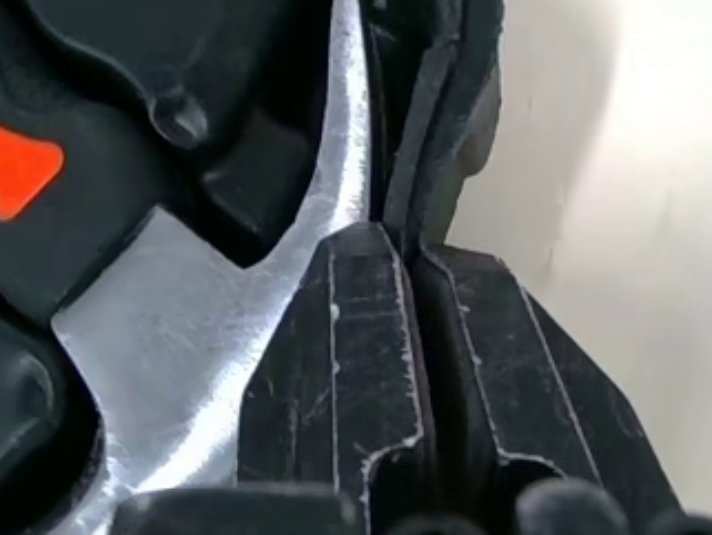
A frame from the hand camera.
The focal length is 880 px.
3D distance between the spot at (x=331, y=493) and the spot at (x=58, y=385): 7 cm
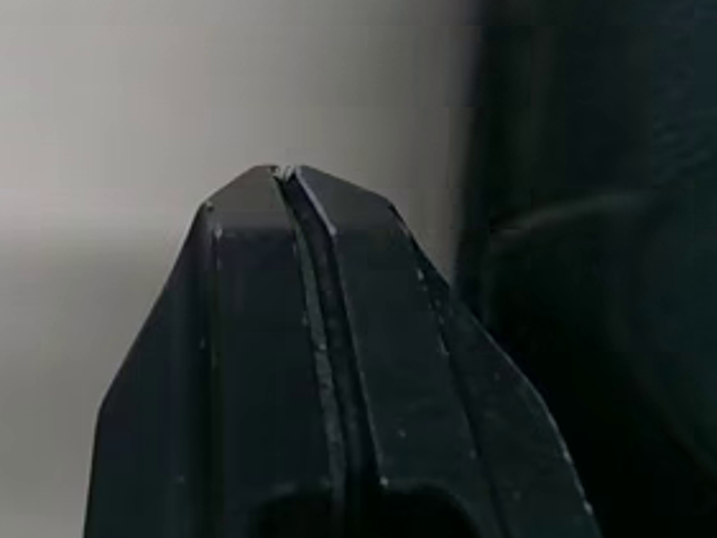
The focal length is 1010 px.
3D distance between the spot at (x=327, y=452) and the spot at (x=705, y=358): 3 cm
